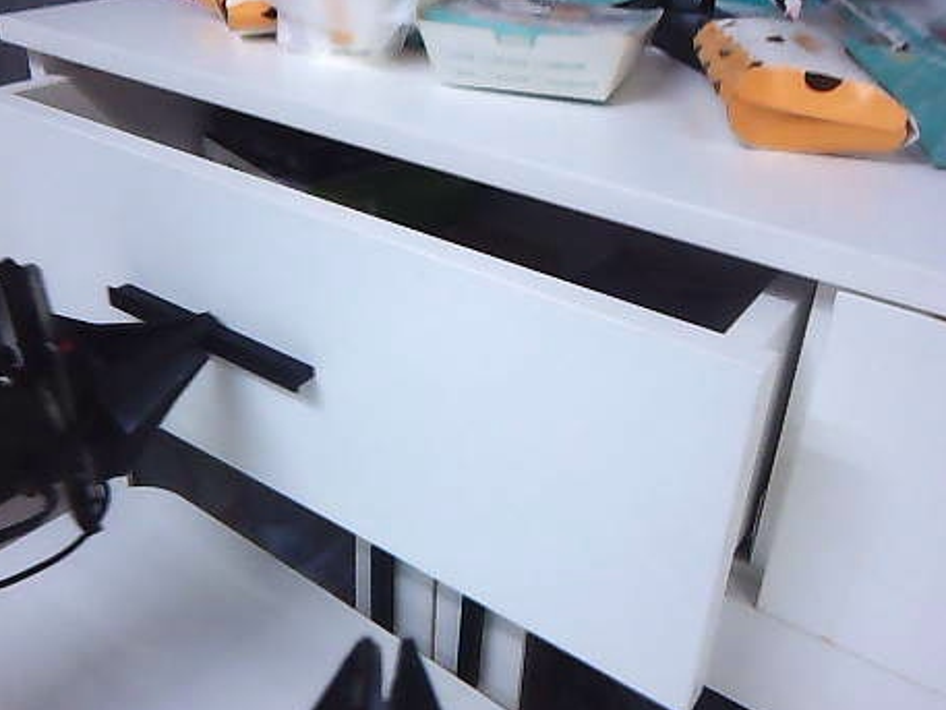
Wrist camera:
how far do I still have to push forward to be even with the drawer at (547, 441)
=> 26.6 centimeters
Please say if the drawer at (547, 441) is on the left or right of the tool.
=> Right
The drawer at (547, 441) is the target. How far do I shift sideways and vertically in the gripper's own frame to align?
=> Right 3.9 centimeters, then down 20.2 centimeters
